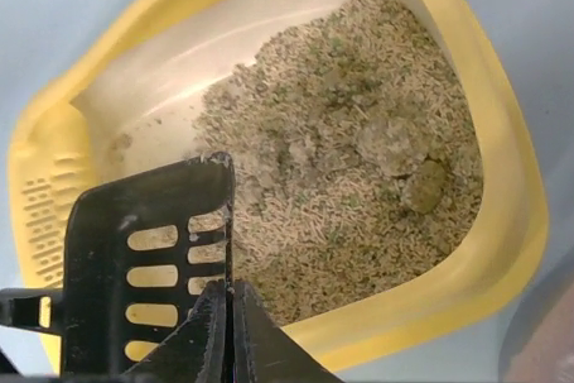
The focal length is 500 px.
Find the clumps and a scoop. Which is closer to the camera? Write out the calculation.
Clumps: pixel (421, 183), depth ≈ 33.0 cm
Scoop: pixel (152, 269), depth ≈ 19.2 cm
Compare the depths: 19.2 < 33.0
Closer to the camera: scoop
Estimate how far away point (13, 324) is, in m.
0.22
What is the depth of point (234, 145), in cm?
41.0
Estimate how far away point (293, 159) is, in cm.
36.8
